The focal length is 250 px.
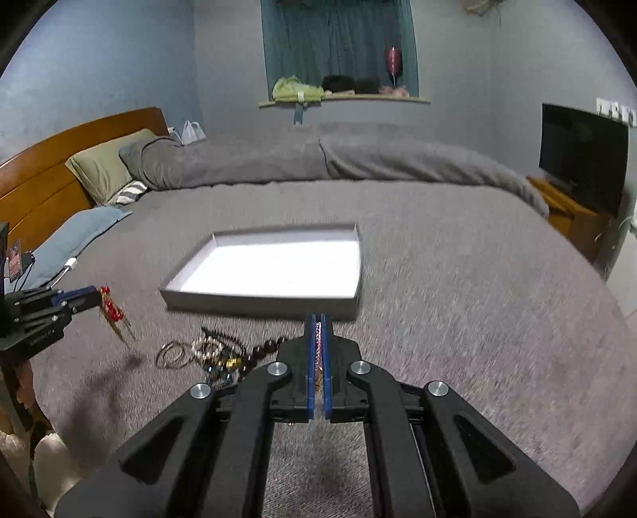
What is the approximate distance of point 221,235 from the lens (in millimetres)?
470

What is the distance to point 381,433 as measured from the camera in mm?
52

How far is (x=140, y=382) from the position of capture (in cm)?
20.9

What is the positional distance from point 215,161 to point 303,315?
88.4cm

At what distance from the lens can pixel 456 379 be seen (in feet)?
0.633

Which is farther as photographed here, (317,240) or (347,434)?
(317,240)

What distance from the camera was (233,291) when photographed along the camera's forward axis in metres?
0.357

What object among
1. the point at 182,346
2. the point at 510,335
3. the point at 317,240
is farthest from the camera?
the point at 317,240

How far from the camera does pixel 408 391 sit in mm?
74

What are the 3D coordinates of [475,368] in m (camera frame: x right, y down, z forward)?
(0.166, 0.111, 0.196)

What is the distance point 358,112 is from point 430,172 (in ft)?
5.495

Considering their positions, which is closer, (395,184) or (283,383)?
(283,383)

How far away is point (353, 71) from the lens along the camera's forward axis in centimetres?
212.3

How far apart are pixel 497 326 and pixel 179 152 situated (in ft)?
4.804

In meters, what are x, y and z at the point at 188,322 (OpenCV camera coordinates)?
(-0.178, 0.086, 0.304)

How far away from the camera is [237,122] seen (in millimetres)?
2092

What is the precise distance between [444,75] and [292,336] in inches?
100.14

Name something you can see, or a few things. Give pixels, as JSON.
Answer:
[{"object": "thin pink braided cord", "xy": [317, 339]}]
